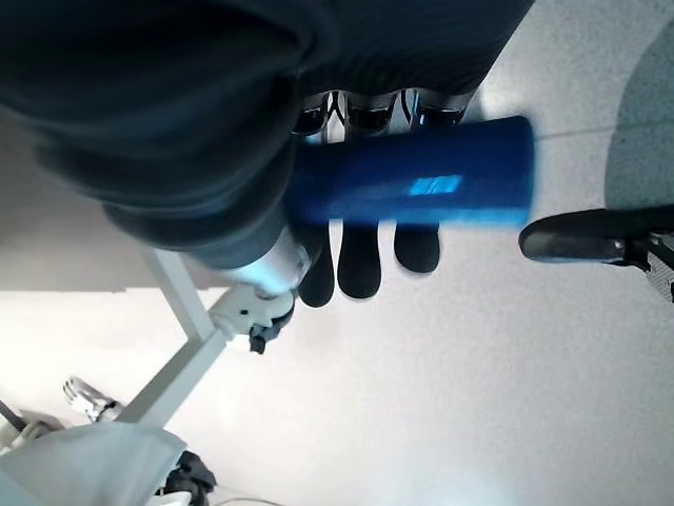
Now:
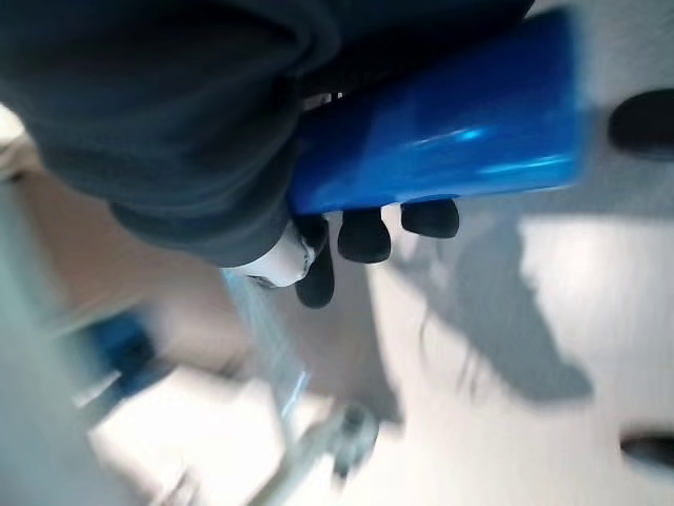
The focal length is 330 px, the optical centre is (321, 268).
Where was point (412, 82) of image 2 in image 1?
on the gripper
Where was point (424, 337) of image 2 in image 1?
hidden
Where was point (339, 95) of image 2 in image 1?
moved
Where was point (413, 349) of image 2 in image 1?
hidden
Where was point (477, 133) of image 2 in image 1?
moved
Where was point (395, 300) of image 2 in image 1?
hidden
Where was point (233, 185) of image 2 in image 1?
on the gripper
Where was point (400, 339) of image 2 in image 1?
hidden
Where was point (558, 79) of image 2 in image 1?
on the gripper
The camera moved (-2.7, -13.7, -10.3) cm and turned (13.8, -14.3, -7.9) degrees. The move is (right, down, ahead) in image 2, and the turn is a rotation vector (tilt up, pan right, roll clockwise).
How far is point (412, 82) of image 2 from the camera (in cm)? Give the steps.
Match in image 1: it moves with the camera, so can't triangulate
Depth ≈ 8.0 cm
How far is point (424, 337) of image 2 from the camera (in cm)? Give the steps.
Match in image 1: hidden, so can't triangulate
Depth ≈ 55.2 cm
